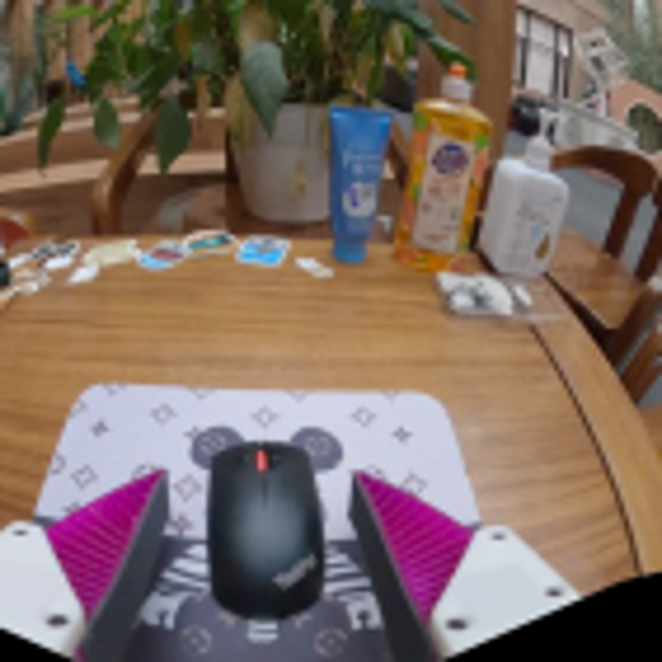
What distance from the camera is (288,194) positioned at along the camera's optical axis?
80.7cm

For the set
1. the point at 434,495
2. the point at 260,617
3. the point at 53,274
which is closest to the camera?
the point at 260,617

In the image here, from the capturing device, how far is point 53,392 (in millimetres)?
243

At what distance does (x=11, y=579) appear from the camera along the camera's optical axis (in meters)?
0.061

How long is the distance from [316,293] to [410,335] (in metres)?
0.096

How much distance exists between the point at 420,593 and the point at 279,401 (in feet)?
0.628

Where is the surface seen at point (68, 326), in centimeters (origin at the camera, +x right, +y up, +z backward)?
(-22.2, 0.4, -30.0)

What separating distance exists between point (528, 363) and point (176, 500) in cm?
29.8

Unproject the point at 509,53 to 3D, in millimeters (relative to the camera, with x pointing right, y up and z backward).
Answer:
(729, 1013, -1156)

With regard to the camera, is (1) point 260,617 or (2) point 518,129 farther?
(2) point 518,129

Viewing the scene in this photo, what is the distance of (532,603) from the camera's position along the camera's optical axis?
0.070 meters

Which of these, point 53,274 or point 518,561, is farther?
point 53,274

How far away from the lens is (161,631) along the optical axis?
0.459 feet

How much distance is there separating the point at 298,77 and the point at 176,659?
0.893 m

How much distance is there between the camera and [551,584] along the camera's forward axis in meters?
0.075

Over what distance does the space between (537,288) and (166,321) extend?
0.401 meters

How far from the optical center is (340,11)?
55.0 cm

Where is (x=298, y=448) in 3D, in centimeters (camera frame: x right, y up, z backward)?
(-1.7, -6.6, -22.4)

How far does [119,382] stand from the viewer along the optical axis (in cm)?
26.2

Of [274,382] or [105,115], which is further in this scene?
[105,115]

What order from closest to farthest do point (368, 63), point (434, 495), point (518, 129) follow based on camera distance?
point (434, 495)
point (368, 63)
point (518, 129)

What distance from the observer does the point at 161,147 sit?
661 millimetres

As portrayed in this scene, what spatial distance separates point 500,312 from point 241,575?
328 millimetres
